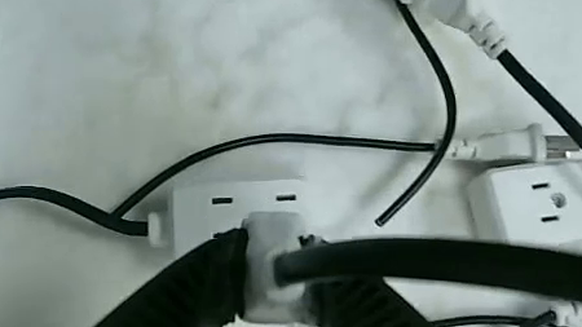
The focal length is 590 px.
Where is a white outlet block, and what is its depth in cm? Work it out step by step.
Location: (204, 210)
Edges: (173, 222), (305, 204)
Size in the image = sqrt((305 - 173)^2 + (222 - 204)^2) = 133 px
True size ≈ 4.9 cm
Depth = focal length * true size / size in the image = 590 * 4.9 / 133 = 21.7 cm
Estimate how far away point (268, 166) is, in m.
0.227
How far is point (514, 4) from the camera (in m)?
0.259
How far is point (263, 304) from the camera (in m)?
0.124
